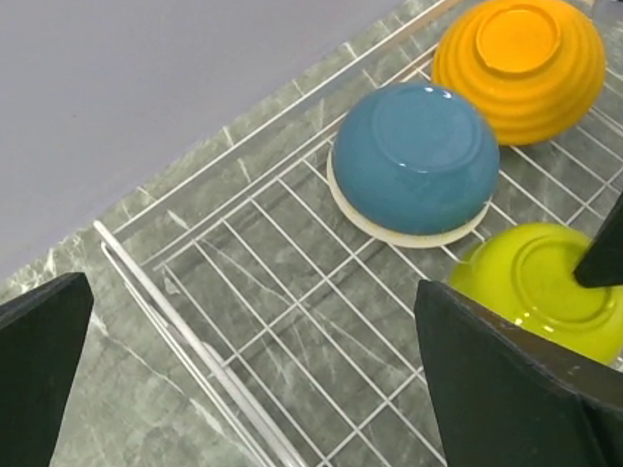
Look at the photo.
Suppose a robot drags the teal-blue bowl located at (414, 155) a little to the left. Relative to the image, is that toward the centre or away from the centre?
Toward the centre.
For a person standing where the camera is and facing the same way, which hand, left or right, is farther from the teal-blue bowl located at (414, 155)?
Left.
